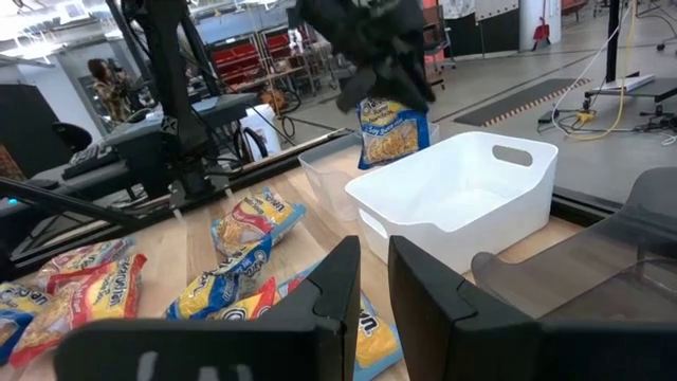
Operator: Which is closer to where the photo was taken from, the point at x=524, y=87 or the point at x=231, y=272?
Robot: The point at x=231, y=272.
Operator: Now find how far the point at x=524, y=87 is from the point at x=493, y=212. Roughly is fine.
Robot: 415 cm.
Operator: Would you say the point at x=637, y=35 lies more than 300 cm from where the camera is? Write 1 for yes and 0 for no.
Robot: 1
Operator: quick check: the point at x=493, y=212 or the point at x=628, y=75 closer to cam?
Robot: The point at x=493, y=212.
Operator: depth of the point at x=106, y=222
Roughly is fine.
Robot: 75 cm.
Operator: Work out how far the point at x=351, y=233 is from the camera's viewpoint. Roughly is fine.
Robot: 46 cm.
Operator: Please determine how far apart the point at x=106, y=222 and the point at x=628, y=75 are. Roughly is fine.
Robot: 415 cm.
